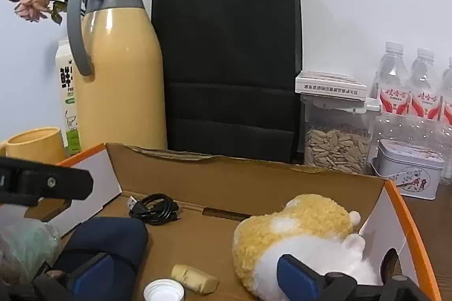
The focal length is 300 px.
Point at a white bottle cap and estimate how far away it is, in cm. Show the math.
Pixel: (163, 294)
Opposite edges: (143, 296), (184, 296)
Apparent span = 184 − 143 = 41 px
Actual span ≈ 3.0 cm
Depth = focal length × actual span / apparent span = 300 × 3.0 / 41 = 22.0 cm
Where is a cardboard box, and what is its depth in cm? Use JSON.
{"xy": [216, 190], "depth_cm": 31.9}
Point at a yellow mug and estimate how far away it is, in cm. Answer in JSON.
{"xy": [41, 144], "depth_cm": 38.2}
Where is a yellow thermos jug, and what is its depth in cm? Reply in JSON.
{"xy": [119, 87], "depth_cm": 36.6}
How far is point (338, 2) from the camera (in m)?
0.398
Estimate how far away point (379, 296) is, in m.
0.076
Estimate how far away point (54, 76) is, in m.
0.731
